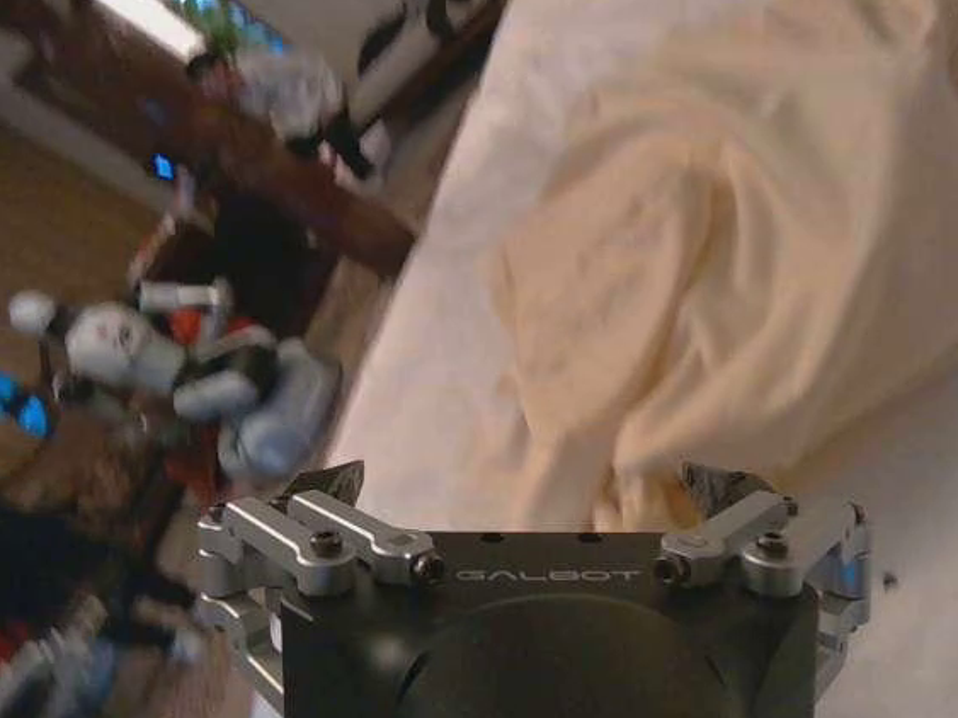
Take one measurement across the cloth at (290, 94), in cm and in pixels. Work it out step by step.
Actual span ≈ 46.0 cm
Endpoints: (290, 53), (290, 136)
Span in the image = 136 − 53 = 83 px
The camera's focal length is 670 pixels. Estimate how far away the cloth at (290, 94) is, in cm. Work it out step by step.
Depth = focal length × actual span / span in the image = 670 × 46.0 / 83 = 371.3 cm
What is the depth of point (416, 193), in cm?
333.0
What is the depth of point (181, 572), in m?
2.644
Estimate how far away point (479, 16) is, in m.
3.170
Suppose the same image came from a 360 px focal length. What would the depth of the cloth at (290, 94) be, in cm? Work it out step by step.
Depth = focal length × actual span / span in the image = 360 × 46.0 / 83 = 199.5 cm
